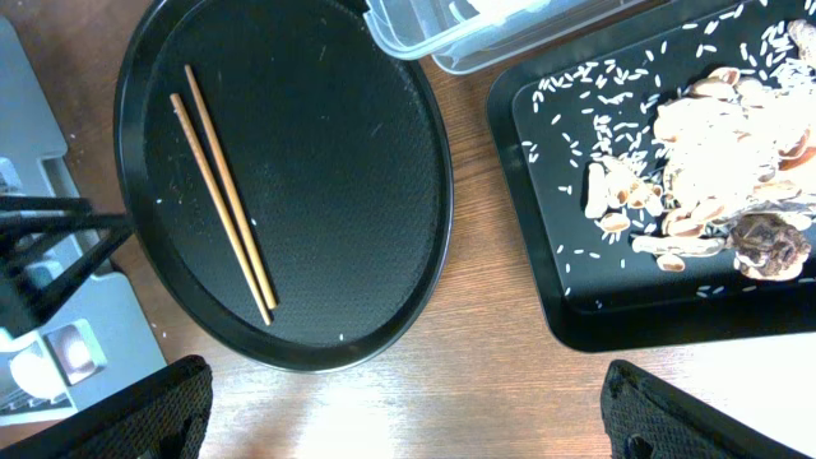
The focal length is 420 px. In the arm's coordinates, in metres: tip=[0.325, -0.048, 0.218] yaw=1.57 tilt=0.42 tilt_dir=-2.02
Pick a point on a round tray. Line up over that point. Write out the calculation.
Round tray: at (324, 110)
Where the gripper would land: (518, 214)
Error right in the image ~ -0.162 m
Error up in the image ~ 0.068 m
Image right, in the arm's axes = (cos(yaw), sin(yaw)) = (cos(1.57), sin(1.57)) = (0.001, 1.000)
Image up, in the arm's axes = (-sin(yaw), cos(yaw)) = (-1.000, 0.001)
Move = error right * image right + error up * image up = -0.162 * (0.001, 1.000) + 0.068 * (-1.000, 0.001) = (-0.068, -0.162) m
New position = tip + move = (0.325, -0.048) + (-0.068, -0.162) = (0.257, -0.210) m
Length of the move = sqrt((-0.068)**2 + (-0.162)**2) = 0.176 m
Lined up before the move (within 0.02 m)? 0.176 >= 0.02, so no
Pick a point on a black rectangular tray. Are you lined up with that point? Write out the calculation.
Black rectangular tray: at (616, 307)
Where the gripper would land: (518, 214)
Error right in the image ~ 0.069 m
Error up in the image ~ -0.066 m
Image right, in the arm's axes = (cos(yaw), sin(yaw)) = (cos(1.57), sin(1.57)) = (0.001, 1.000)
Image up, in the arm's axes = (-sin(yaw), cos(yaw)) = (-1.000, 0.001)
Move = error right * image right + error up * image up = 0.069 * (0.001, 1.000) + (-0.066) * (-1.000, 0.001) = (0.066, 0.069) m
New position = tip + move = (0.325, -0.048) + (0.066, 0.069) = (0.391, 0.021) m
Length of the move = sqrt(0.066**2 + 0.069**2) = 0.095 m
Lined up (within 0.02 m)? 0.095 >= 0.02, so no
